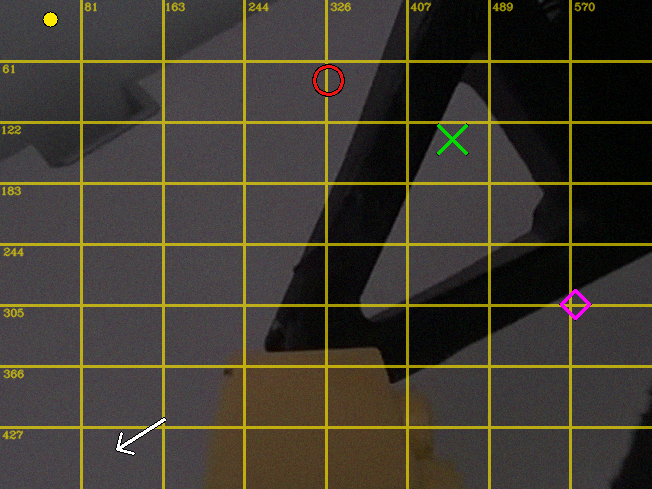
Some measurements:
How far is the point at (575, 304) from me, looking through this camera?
approx. 11.4 in

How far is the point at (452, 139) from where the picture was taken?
approx. 14.0 in

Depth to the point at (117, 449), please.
approx. 10.9 in

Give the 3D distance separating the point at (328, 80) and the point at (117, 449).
approx. 8.7 in

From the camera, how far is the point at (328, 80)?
approx. 15.5 in

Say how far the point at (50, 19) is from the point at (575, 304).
approx. 11.7 in

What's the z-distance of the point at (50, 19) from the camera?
approx. 15.2 in

